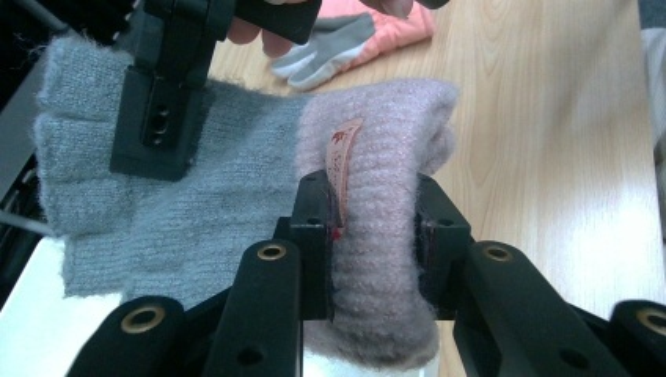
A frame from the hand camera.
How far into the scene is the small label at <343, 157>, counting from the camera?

10 centimeters

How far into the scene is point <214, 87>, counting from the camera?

14 centimeters

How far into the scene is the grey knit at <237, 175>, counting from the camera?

13 centimeters

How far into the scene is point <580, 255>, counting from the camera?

25 centimeters

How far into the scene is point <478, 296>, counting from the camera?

7 centimeters

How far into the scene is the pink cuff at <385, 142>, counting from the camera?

10 centimeters

